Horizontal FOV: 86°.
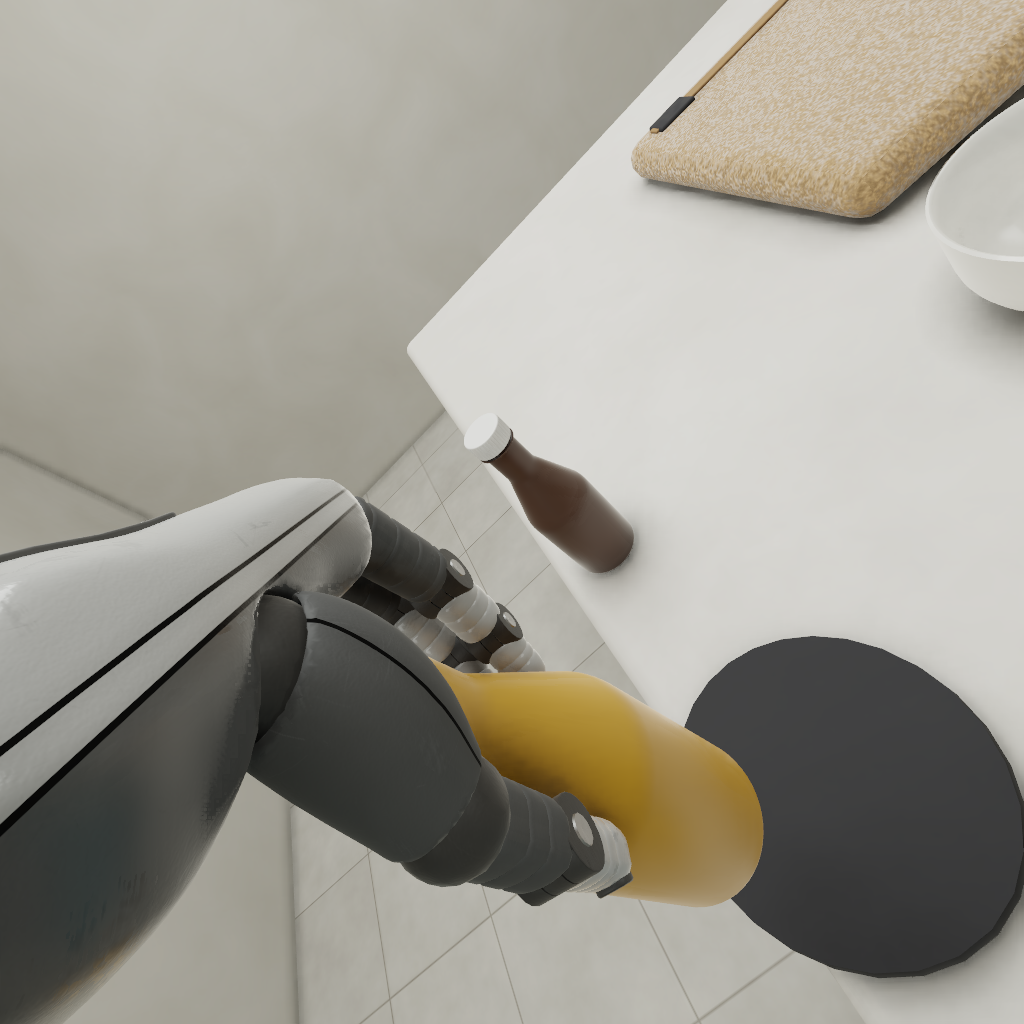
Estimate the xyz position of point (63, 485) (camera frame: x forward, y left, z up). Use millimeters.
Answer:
(2029, 1675, 99)

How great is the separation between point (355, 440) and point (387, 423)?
0.16 m

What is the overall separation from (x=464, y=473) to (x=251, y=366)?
2.990 feet

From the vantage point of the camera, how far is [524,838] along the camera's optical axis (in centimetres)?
10.2

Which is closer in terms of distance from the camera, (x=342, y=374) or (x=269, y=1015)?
(x=269, y=1015)

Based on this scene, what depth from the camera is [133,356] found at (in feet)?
6.32

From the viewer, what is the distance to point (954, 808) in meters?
0.27

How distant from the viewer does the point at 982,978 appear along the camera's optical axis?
253 millimetres

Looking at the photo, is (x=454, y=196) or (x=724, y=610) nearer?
(x=724, y=610)

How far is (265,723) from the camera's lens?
0.251 feet

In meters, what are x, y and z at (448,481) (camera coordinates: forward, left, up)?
(2.148, 0.251, 0.121)

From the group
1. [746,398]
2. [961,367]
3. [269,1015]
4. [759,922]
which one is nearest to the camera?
[759,922]

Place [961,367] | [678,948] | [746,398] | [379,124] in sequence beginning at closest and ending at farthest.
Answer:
[961,367], [746,398], [678,948], [379,124]

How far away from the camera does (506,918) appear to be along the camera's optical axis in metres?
1.14

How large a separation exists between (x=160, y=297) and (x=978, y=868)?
2.33 m

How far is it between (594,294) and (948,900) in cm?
72.1

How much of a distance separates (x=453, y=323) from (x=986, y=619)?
92.5 cm

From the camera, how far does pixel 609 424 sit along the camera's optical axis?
0.61m

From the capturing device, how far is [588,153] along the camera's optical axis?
3.451ft

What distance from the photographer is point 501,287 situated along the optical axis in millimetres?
987

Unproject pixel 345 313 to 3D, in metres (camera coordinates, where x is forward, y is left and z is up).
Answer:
(2.101, 0.644, 0.768)

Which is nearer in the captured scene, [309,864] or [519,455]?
[519,455]

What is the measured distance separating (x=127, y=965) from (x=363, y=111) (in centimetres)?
239.7
